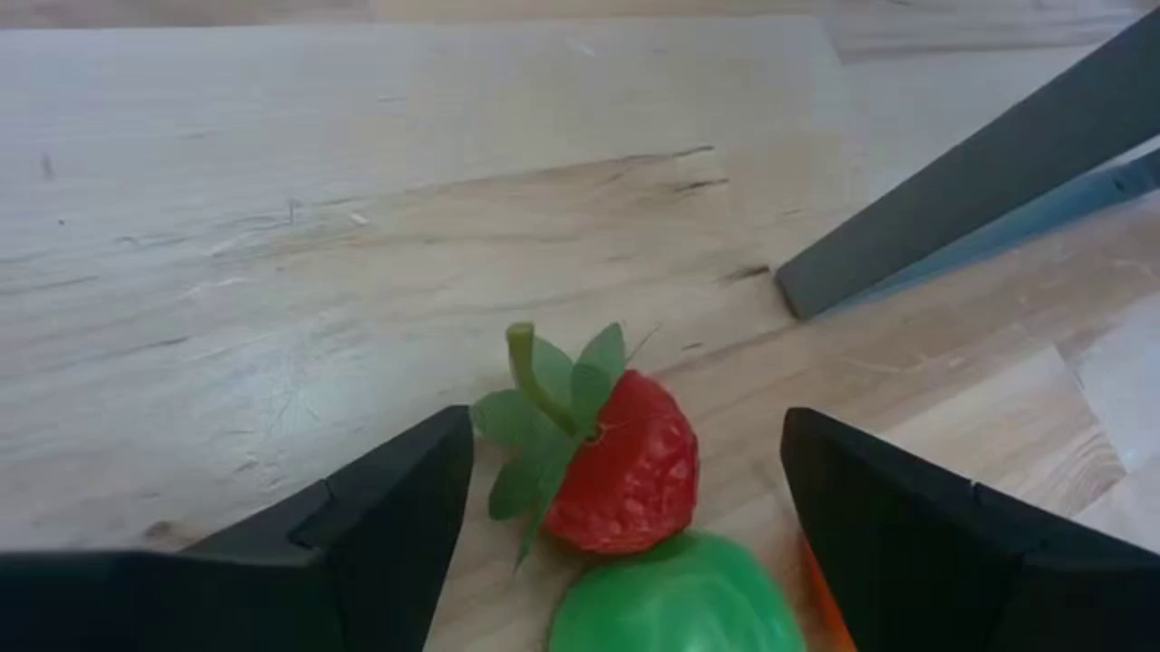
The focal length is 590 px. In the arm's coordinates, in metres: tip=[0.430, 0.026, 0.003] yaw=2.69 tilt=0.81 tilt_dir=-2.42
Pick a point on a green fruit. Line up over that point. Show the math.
Green fruit: at (675, 598)
Spot straight below the gripper: (638, 434)
Gap right in the image ≈ 0.003 m
Gap up in the image ≈ -0.027 m
Image right, in the arm's axes = (cos(yaw), sin(yaw)) = (cos(2.69), sin(2.69)) = (-0.900, 0.436)
Image up, in the arm's axes = (-sin(yaw), cos(yaw)) = (-0.436, -0.900)
Move = gap right · image right + gap up · image up = 0.003 · (-0.900, 0.436) + (-0.027) · (-0.436, -0.900) = (0.009, 0.026) m
Target = tip + move = (0.430, 0.026) + (0.009, 0.026) = (0.439, 0.052) m
Distance to move = √(0.009² + 0.026²) = 0.028 m
Lined up before moving (within 0.02 m)? 0.028 ≥ 0.02, so no
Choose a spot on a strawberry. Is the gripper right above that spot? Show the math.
Strawberry: at (620, 464)
Spot straight below the gripper: (638, 434)
Gap right in the image ≈ -0.009 m
Gap up in the image ≈ -0.008 m
Image right, in the arm's axes = (cos(yaw), sin(yaw)) = (cos(2.69), sin(2.69)) = (-0.900, 0.436)
Image up, in the arm's axes = (-sin(yaw), cos(yaw)) = (-0.436, -0.900)
Move = gap right · image right + gap up · image up = -0.009 · (-0.900, 0.436) + (-0.008) · (-0.436, -0.900) = (0.012, 0.003) m
Target = tip + move = (0.430, 0.026) + (0.012, 0.003) = (0.442, 0.029) m
Distance to move = √(0.012² + 0.003²) = 0.012 m
Lined up (within 0.02 m)? 0.012 < 0.02, so yes
